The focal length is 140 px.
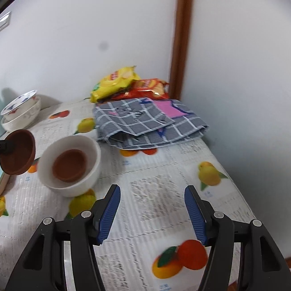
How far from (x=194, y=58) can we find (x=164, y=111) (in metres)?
0.314

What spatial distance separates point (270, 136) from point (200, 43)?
1.352 ft

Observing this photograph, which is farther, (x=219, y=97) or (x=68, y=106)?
(x=68, y=106)

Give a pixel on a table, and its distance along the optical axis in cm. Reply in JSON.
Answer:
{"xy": [150, 202], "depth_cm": 21.7}

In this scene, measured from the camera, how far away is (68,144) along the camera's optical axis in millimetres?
245

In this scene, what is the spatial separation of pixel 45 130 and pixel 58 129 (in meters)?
0.057

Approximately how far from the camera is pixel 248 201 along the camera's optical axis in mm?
312

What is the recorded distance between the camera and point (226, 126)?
386 millimetres

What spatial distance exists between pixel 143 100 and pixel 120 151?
17.3 cm

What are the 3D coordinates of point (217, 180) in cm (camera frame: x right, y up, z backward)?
(14.2, -6.9, -23.9)

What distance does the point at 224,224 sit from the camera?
0.059 metres

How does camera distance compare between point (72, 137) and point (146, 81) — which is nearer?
point (72, 137)

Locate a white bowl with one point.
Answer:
(71,185)

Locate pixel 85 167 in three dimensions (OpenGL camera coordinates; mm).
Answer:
(-102, -36, -217)

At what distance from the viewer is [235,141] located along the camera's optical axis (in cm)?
36.0

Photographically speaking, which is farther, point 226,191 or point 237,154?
point 237,154

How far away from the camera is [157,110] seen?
0.367 meters

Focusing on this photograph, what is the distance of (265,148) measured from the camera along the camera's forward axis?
0.251 m

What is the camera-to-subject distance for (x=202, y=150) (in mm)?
308
